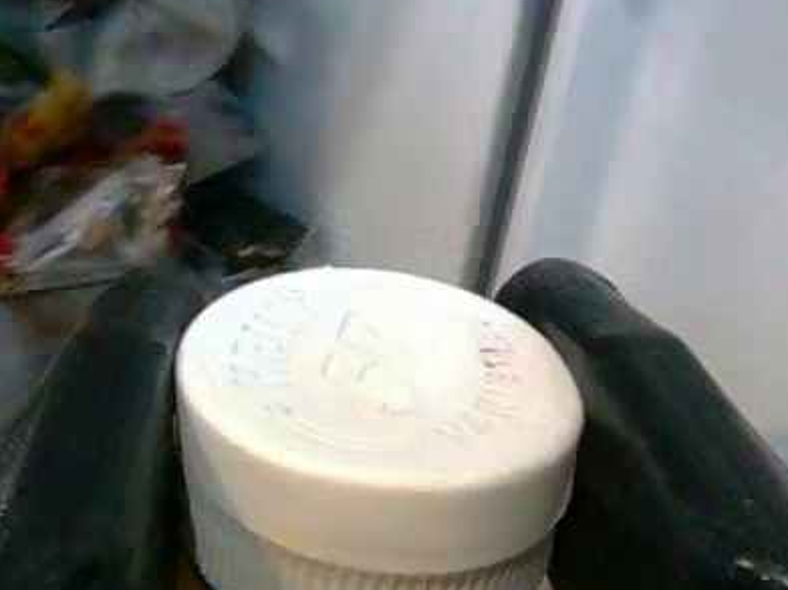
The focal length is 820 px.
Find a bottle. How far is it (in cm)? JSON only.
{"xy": [381, 427], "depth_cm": 6.6}
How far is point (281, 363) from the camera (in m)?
0.07
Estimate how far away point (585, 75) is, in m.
0.25
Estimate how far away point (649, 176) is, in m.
0.24
